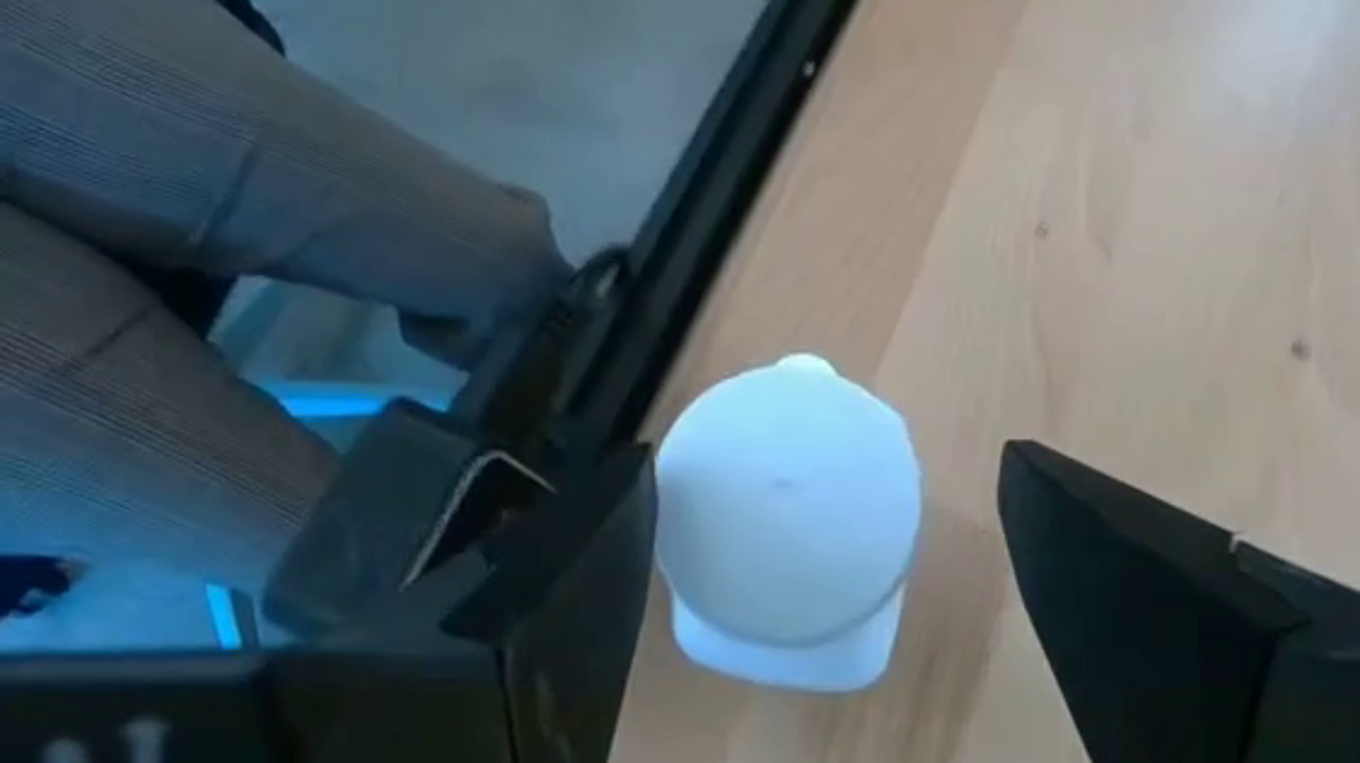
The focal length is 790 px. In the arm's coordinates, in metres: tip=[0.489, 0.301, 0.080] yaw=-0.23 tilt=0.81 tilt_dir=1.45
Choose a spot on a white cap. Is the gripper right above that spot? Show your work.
White cap: pixel (786, 508)
Going straight down, the gripper lands at: (845, 484)
Error right in the image ≈ -0.007 m
Error up in the image ≈ -0.004 m
Image right, in the arm's axes = (cos(yaw), sin(yaw)) = (cos(-0.23), sin(-0.23)) = (0.974, -0.228)
Image up, in the arm's axes = (-sin(yaw), cos(yaw)) = (0.228, 0.974)
Move = error right × image right + error up × image up = -0.007 × (0.974, -0.228) + (-0.004) × (0.228, 0.974) = (-0.008, -0.002) m
New position = tip + move = (0.489, 0.301) + (-0.008, -0.002) = (0.481, 0.299) m
Distance to move = √((-0.008)² + (-0.002)²) = 0.008 m
Lined up (within 0.02 m)? 0.008 < 0.02, so yes
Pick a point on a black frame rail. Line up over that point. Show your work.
Black frame rail: pixel (728, 184)
Going straight down, the gripper lands at: (845, 484)
Error right in the image ≈ -0.032 m
Error up in the image ≈ 0.113 m
Image right, in the arm's axes = (cos(yaw), sin(yaw)) = (cos(-0.23), sin(-0.23)) = (0.974, -0.228)
Image up, in the arm's axes = (-sin(yaw), cos(yaw)) = (0.228, 0.974)
Move = error right × image right + error up × image up = -0.032 × (0.974, -0.228) + 0.113 × (0.228, 0.974) = (-0.005, 0.117) m
New position = tip + move = (0.489, 0.301) + (-0.005, 0.117) = (0.484, 0.418) m
Distance to move = √((-0.005)² + 0.117²) = 0.117 m
Lined up before the move (within 0.02 m)? 0.117 ≥ 0.02, so no
